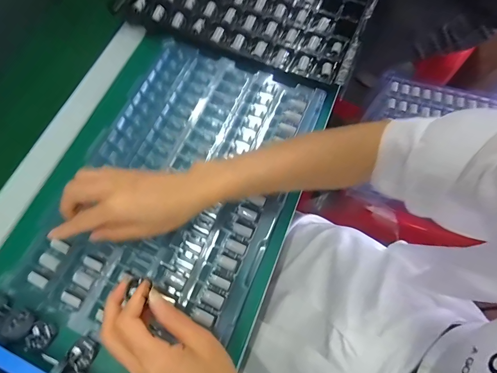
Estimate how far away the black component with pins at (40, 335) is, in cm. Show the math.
Opposite edges: (46, 322), (28, 349)
True size ≈ 3.3 cm
Size in the image = √((46 - 28)² + (349 - 322)²) = 32 px
Focal length ≈ 300 px
Depth = focal length · true size / size in the image = 300 · 3.3 / 32 = 30.9 cm
